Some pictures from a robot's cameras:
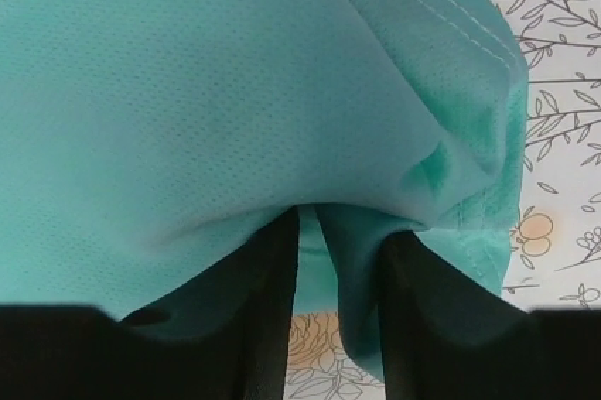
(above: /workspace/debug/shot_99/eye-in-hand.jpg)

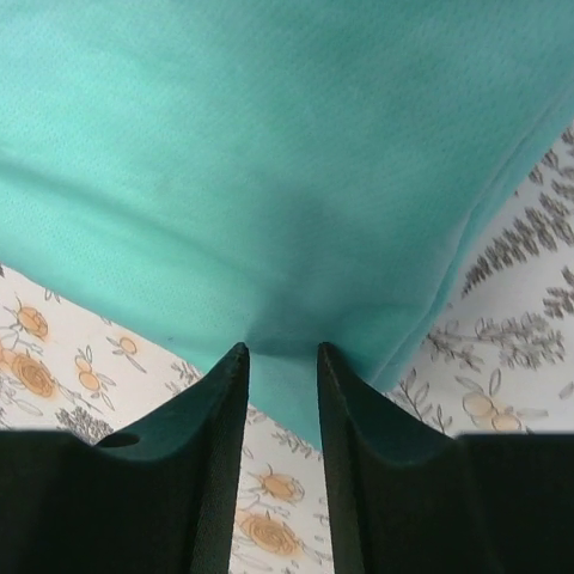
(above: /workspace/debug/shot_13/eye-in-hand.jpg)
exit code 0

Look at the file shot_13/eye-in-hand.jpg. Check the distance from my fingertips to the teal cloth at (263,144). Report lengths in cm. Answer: 6.6 cm
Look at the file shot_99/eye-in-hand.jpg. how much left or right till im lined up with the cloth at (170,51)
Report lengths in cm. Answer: 3.2 cm to the left
